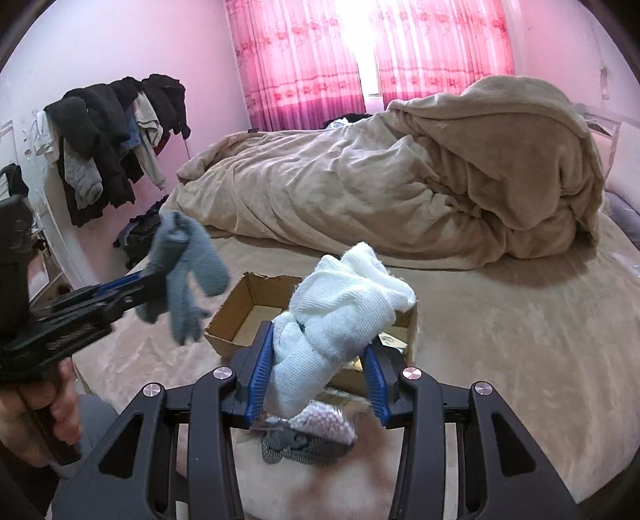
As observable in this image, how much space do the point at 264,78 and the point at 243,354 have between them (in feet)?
10.253

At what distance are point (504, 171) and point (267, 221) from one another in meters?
0.483

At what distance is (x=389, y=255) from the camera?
453 mm

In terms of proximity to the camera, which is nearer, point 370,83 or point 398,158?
point 398,158

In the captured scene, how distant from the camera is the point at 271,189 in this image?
53.2 cm

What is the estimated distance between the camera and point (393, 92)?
79.32 inches

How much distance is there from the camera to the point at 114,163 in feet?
2.984

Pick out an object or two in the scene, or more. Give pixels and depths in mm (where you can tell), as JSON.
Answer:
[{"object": "open cardboard box", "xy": [248, 296], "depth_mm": 380}, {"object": "rack", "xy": [116, 140]}]

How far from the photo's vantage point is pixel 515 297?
12.83 inches

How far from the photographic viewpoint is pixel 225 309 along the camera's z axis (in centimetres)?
32.5

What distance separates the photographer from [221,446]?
0.161 feet

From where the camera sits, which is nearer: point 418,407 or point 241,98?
point 418,407

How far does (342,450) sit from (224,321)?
228 mm

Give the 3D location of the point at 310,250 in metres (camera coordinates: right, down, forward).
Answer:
(-0.012, -0.027, 0.534)

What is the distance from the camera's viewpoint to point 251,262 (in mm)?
534

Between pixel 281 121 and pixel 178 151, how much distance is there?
136.6 cm

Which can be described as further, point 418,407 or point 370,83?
point 370,83

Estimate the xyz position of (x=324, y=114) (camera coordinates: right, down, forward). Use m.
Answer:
(0.091, -1.632, 2.377)
